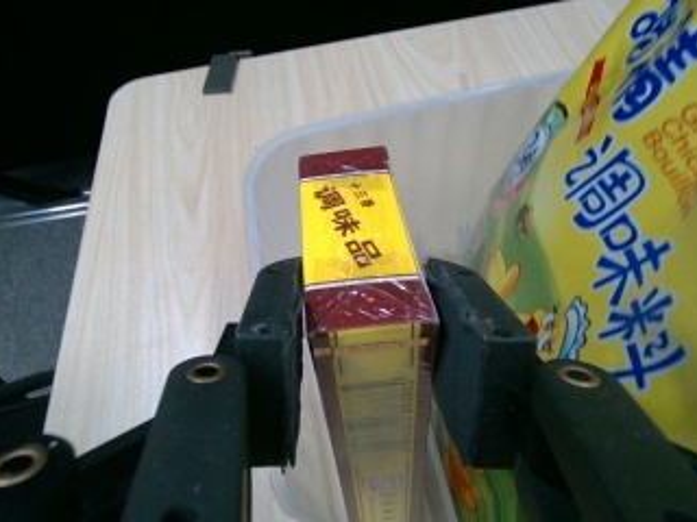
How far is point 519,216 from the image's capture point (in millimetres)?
144

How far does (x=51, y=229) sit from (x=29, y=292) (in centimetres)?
18.1

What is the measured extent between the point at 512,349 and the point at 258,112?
11.52 inches

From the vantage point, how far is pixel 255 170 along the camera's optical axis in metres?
0.167

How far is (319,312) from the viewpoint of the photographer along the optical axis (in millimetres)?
83

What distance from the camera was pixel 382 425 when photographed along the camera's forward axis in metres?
0.096

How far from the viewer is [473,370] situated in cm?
7.6

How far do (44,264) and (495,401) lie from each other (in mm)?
1259

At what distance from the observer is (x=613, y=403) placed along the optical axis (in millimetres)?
65

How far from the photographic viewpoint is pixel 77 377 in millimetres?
223

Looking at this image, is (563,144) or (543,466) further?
(563,144)

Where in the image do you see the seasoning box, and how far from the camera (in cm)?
(360, 251), 9.3 cm

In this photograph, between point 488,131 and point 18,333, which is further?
point 18,333

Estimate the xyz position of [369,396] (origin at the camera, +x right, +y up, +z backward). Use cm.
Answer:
(0.4, -2.6, -9.1)

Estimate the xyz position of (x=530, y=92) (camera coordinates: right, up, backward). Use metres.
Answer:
(0.068, 0.064, -0.183)

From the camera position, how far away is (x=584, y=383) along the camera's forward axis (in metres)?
0.070

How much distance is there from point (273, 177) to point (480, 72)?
0.718 ft

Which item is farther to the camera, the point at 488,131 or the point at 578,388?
the point at 488,131
